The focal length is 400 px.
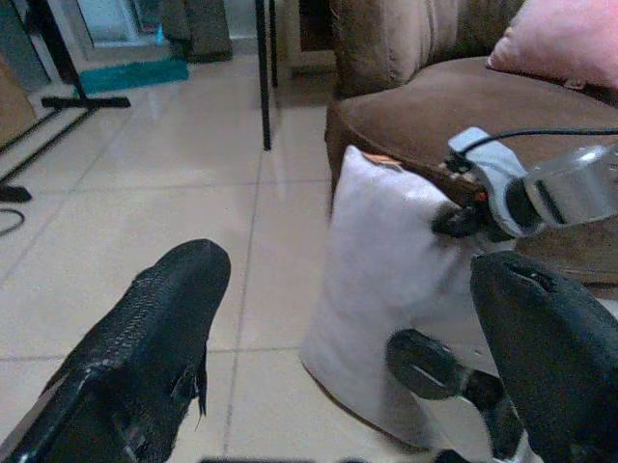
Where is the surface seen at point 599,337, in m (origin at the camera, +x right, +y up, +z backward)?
(0.047, -0.017, -0.064)

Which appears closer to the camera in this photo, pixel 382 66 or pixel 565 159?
pixel 565 159

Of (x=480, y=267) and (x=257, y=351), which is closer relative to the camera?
(x=480, y=267)

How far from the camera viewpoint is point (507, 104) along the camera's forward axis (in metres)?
0.640

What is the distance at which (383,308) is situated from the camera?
54.2cm

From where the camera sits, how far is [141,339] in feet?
0.206

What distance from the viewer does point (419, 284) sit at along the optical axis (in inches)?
19.98

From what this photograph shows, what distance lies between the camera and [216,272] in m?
0.096

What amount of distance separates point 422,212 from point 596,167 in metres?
0.204

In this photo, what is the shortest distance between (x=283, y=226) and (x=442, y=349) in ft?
2.145

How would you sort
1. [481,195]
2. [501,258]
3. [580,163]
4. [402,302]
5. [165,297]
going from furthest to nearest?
[402,302]
[481,195]
[580,163]
[501,258]
[165,297]

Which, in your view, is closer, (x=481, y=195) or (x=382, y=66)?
(x=481, y=195)

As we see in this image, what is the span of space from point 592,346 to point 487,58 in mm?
940

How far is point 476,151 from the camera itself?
392 millimetres

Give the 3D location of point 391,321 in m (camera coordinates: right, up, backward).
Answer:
(0.109, -0.125, -0.544)

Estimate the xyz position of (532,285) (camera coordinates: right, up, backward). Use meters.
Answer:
(0.043, -0.011, -0.077)

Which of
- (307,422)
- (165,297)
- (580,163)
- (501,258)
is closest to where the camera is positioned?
(165,297)

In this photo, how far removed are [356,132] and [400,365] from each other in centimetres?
39.3

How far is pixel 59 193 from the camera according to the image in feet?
3.793

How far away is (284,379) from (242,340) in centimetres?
12.1

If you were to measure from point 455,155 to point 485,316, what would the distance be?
333 millimetres

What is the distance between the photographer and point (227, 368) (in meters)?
0.740

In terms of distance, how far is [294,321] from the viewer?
32.08 inches
